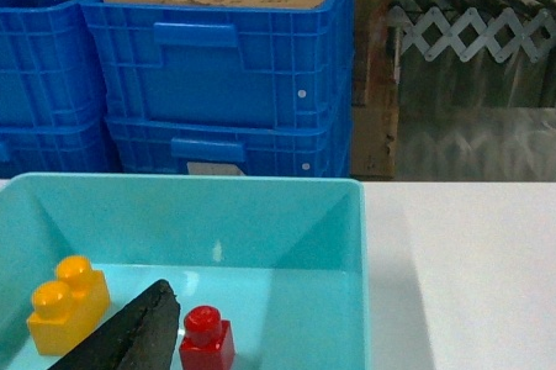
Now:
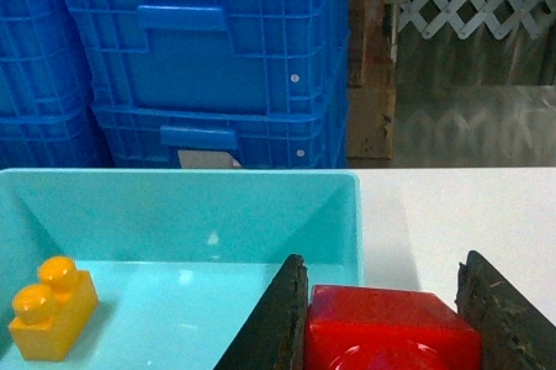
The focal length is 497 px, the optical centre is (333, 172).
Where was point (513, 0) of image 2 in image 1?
[513, 25]
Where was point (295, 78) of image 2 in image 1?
[302, 93]
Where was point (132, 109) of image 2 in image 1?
[144, 121]
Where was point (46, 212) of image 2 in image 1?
[62, 215]
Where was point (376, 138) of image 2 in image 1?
[379, 157]
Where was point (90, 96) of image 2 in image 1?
[104, 109]
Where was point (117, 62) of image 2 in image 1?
[132, 76]
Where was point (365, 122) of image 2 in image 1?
[368, 140]
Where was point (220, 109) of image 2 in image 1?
[228, 122]
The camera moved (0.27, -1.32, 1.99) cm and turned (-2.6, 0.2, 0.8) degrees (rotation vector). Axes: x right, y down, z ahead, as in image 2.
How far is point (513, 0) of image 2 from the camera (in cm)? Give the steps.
Same point in image 1: (513, 25)
Lens distortion: small
Without the rotation = (513, 25) rotated by (2.6, -0.2, -0.8) degrees = (511, -2)
Shift in x = 511 - 513 = -2 px, too small to triangulate
Depth ≈ 144.6 cm
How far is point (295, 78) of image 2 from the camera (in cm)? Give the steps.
Same point in image 1: (302, 93)
Lens distortion: small
Without the rotation = (302, 93) rotated by (2.6, -0.2, -0.8) degrees = (299, 70)
Shift in y = 70 - 78 = -8 px, too small to triangulate
Depth ≈ 61.6 cm
